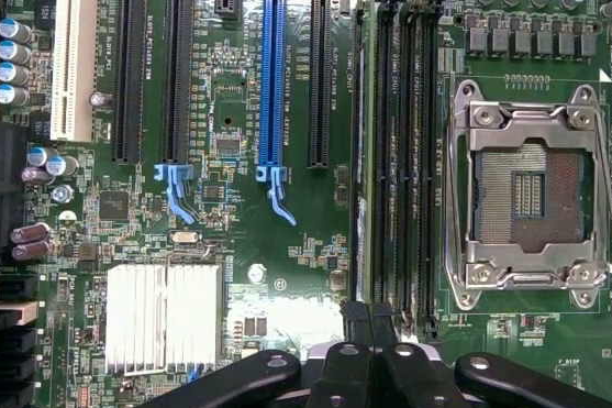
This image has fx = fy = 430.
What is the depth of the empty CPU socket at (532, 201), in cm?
19.4
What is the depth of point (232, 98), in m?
0.191
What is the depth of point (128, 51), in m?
0.183
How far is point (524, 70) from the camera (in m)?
0.201
